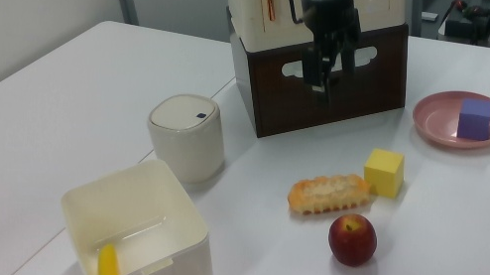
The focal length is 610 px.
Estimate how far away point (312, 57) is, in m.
0.852
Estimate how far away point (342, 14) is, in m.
0.846
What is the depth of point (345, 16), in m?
0.851
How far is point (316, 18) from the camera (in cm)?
84.9
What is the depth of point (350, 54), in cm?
96.0
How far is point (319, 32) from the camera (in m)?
0.861
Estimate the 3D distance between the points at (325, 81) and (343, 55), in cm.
10.1
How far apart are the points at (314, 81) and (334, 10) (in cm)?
10.6
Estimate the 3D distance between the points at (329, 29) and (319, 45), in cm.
2.7
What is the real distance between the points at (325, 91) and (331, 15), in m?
0.122
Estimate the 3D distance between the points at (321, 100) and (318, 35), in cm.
10.5
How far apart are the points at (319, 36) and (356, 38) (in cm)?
11.6
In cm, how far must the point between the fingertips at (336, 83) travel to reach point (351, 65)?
4.5
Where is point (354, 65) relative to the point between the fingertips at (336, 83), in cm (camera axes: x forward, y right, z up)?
1.9, 3.0, 3.1
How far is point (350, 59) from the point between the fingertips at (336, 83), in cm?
4.9
